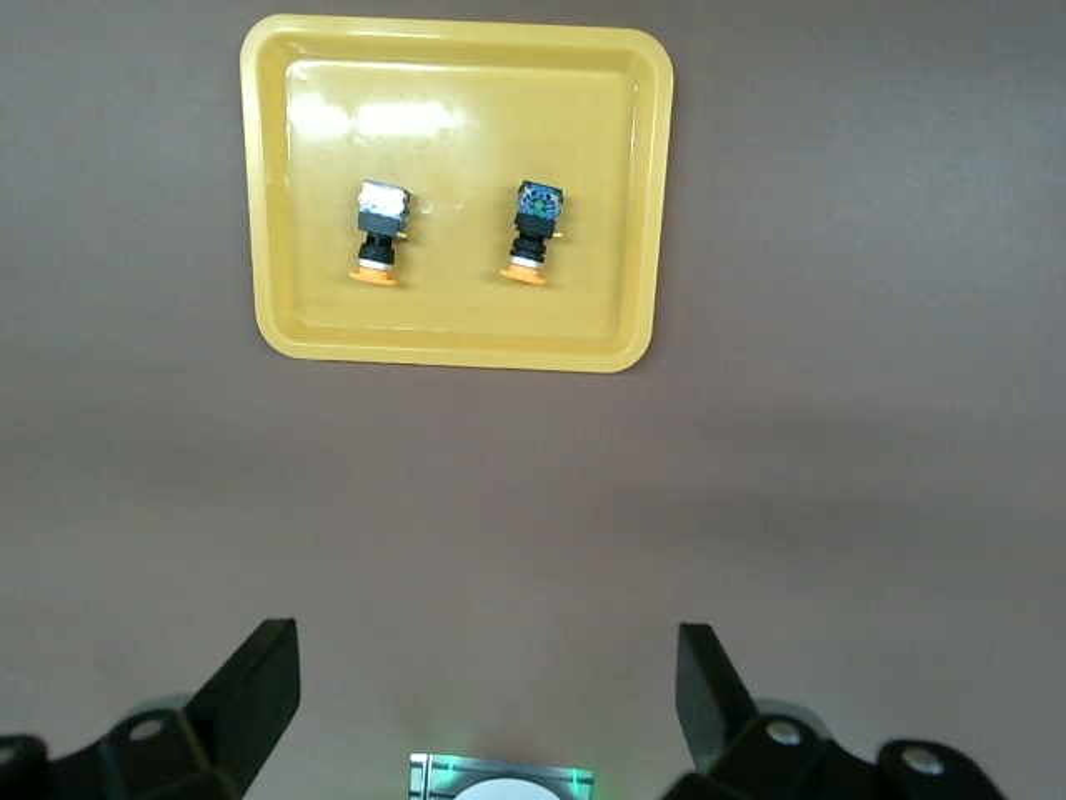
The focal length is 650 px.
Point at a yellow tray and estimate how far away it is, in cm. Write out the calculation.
Position in the image: (453, 112)
Edge pixels: (248, 184), (662, 202)
Size in pixels = sqrt((662 - 248)^2 + (202 - 184)^2) = 414 px
Physical size ≈ 33.5 cm
Depth = focal length * physical size / size in pixels = 650 * 33.5 / 414 = 52.6 cm
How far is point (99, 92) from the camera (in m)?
0.528
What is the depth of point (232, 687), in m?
0.119
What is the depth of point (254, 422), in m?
0.597
